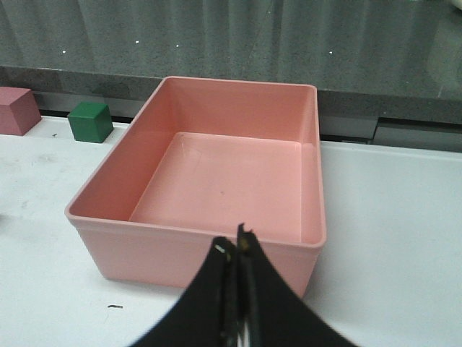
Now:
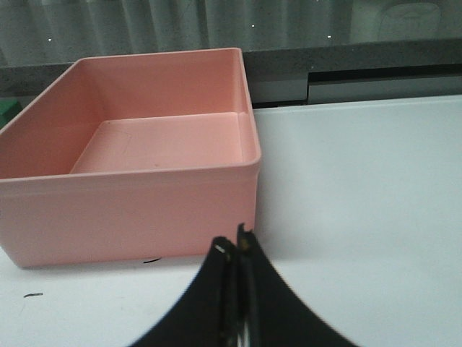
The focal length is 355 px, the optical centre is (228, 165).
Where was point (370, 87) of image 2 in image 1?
[441, 137]
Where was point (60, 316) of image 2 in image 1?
[136, 332]
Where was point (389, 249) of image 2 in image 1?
[427, 330]
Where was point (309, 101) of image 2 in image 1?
[374, 141]
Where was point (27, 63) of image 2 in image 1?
[119, 72]
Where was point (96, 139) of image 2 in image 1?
[170, 152]
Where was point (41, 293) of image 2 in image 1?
[121, 306]
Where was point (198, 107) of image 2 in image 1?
[265, 132]
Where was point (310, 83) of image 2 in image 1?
[378, 124]
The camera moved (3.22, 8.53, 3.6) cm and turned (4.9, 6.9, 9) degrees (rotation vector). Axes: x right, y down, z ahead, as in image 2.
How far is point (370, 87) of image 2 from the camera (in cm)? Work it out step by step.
Match in image 1: (441, 137)
Lens distortion: small
Corrected for the turn = (441, 137) rotated by (-4.9, -6.9, -9) degrees = (381, 141)
Disparity in y = 141 - 87 = 54 px
Pixels from centre = 141 - 165 = -24 px
Depth = (focal length × move down - pixels from centre × move ahead) / disparity = (355 × 8.53 - (-24) × 3.6) / 54 = (3028.15 - (-86.4)) / 54 = 3114.55 / 54 = 57.7 cm
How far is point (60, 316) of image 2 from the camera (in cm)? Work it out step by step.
Match in image 1: (136, 332)
Lens distortion: small
Corrected for the turn = (136, 332) rotated by (-4.9, -6.9, -9) degrees = (116, 395)
Disparity in y = 395 - 316 = 79 px
Pixels from centre = 395 - 165 = 230 px
Depth = (focal length × move down - pixels from centre × move ahead) / disparity = (355 × 8.53 - 230 × 3.6) / 79 = (3028.15 - 828) / 79 = 2200.15 / 79 = 27.9 cm
